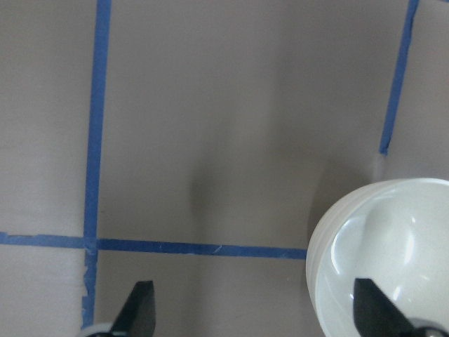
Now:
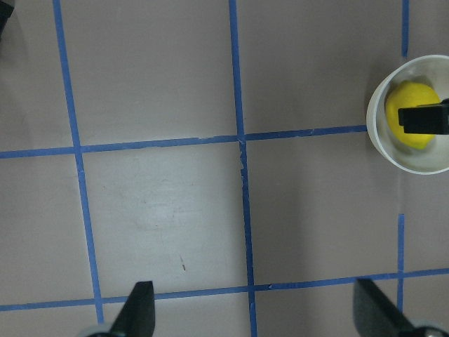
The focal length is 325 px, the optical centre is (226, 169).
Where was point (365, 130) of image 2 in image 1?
[303, 260]
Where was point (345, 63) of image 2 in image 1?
[289, 147]
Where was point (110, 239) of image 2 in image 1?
out of view
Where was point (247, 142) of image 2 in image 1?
[100, 252]
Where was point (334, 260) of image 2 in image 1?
out of view
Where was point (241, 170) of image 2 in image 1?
[83, 299]
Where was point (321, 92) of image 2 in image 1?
[243, 187]
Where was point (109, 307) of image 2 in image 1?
out of view
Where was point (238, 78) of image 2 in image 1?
[99, 141]
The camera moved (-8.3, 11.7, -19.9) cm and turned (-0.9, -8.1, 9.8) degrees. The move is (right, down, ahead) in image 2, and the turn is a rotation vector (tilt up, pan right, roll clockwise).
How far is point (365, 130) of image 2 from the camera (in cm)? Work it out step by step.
Match in image 1: (303, 260)
Lens distortion: small
Without the rotation = (303, 260) rotated by (0.9, 8.1, -9.8) degrees = (368, 240)
Shift in y = 240 - 130 = 110 px
Pixels from centre = 240 - 169 = 71 px
Depth = (focal length · move down - pixels from centre · move ahead) / shift = (325 · 11.7 - 71 · (-19.9)) / 110 = (3802.5 - (-1412.9)) / 110 = 5215.4 / 110 = 47.4 cm
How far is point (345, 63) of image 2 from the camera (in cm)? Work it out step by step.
Match in image 1: (289, 147)
Lens distortion: small
Without the rotation = (289, 147) rotated by (0.9, 8.1, -9.8) degrees = (333, 126)
Shift in y = 126 - 63 = 63 px
Pixels from centre = 126 - 169 = -43 px
Depth = (focal length · move down - pixels from centre · move ahead) / shift = (325 · 11.7 - (-43) · (-19.9)) / 63 = (3802.5 - 855.7) / 63 = 2946.8 / 63 = 46.8 cm
